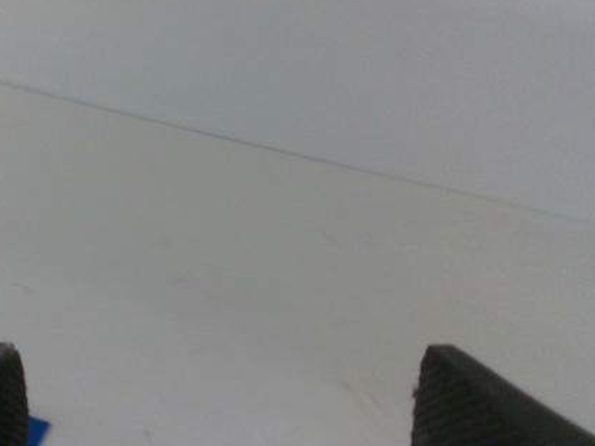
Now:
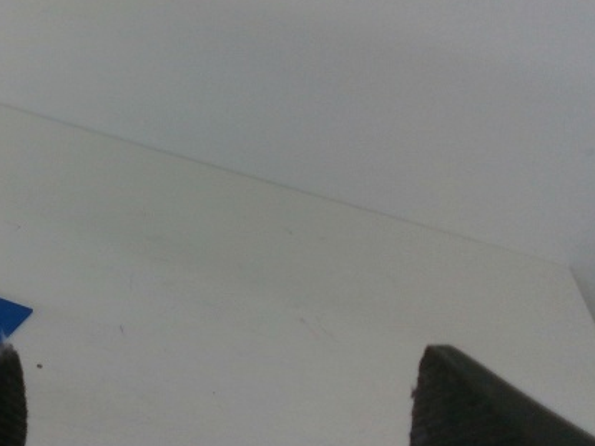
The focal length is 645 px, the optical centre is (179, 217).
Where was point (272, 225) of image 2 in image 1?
[310, 229]
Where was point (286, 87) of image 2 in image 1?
[322, 57]
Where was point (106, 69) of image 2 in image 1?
[107, 43]
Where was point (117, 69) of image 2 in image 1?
[120, 42]
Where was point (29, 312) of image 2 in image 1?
[46, 428]
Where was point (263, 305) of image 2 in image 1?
[302, 367]
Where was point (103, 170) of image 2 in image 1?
[117, 174]
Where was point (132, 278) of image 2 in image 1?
[155, 349]
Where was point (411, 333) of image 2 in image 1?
hidden
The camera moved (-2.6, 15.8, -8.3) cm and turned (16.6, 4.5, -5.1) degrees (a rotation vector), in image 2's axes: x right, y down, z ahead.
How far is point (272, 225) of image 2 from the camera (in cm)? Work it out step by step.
Same point in image 1: (310, 229)
Lens distortion: small
With the camera's turn undone = (310, 229) rotated by (-16.6, -4.5, 5.1) degrees = (253, 431)
Disparity in y = 431 - 225 = 206 px
Pixels from centre = 431 - 217 = 214 px
Depth = (focal length * move down - pixels from centre * move ahead) / disparity = (645 * 15.8 - 214 * (-8.3)) / 206 = (10191 - (-1776.2)) / 206 = 11967.2 / 206 = 58.1 cm
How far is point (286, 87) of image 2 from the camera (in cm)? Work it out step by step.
Same point in image 1: (322, 57)
Lens distortion: small
With the camera's turn undone = (322, 57) rotated by (-16.6, -4.5, 5.1) degrees = (271, 258)
Disparity in y = 258 - 87 = 171 px
Pixels from centre = 258 - 217 = 41 px
Depth = (focal length * move down - pixels from centre * move ahead) / disparity = (645 * 15.8 - 41 * (-8.3)) / 171 = (10191 - (-340.3)) / 171 = 10531.3 / 171 = 61.6 cm
